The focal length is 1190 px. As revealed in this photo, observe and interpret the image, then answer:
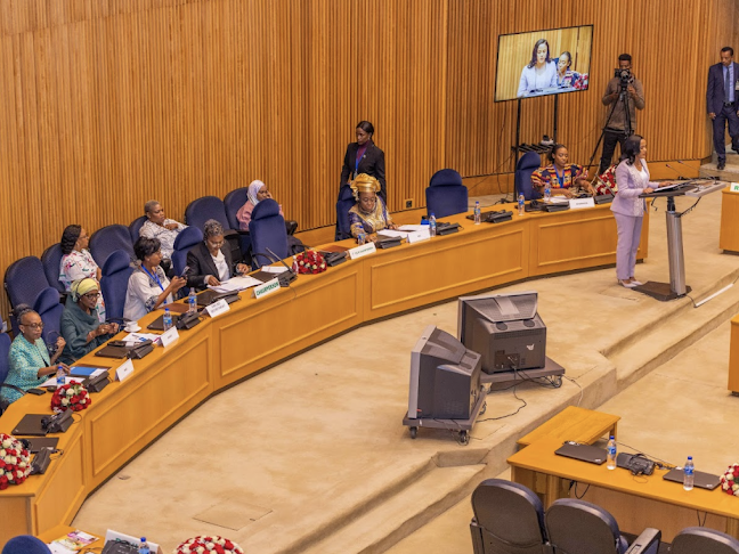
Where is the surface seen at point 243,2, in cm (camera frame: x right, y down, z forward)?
(-122, -265, 1147)

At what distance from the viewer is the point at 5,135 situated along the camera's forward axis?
358 inches

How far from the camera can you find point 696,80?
597 inches

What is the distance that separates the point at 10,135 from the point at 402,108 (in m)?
5.03

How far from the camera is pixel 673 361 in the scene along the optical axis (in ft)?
33.8

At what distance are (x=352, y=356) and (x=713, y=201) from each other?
22.5 feet

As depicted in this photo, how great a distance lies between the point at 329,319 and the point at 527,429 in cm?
226

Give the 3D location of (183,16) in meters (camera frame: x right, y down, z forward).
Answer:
(-1.72, -2.40, 10.91)

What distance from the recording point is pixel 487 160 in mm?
14882

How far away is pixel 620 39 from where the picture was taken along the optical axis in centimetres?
1501

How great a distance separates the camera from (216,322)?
342 inches

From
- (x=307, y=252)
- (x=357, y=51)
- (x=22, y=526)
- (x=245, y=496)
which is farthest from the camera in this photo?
(x=357, y=51)

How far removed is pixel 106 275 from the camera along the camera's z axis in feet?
30.2

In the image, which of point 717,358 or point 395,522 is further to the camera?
point 717,358

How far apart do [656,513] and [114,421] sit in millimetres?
3302

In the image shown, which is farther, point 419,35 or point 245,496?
point 419,35

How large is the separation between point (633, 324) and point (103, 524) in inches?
211

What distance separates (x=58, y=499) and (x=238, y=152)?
5.86 meters

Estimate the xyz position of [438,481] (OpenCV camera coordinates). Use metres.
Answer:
(0.45, 1.33, 7.70)

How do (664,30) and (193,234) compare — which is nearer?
(193,234)

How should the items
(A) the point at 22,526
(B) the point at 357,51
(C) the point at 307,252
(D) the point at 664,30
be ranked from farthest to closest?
1. (D) the point at 664,30
2. (B) the point at 357,51
3. (C) the point at 307,252
4. (A) the point at 22,526

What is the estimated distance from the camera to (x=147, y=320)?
27.6 feet

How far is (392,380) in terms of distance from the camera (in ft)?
30.0
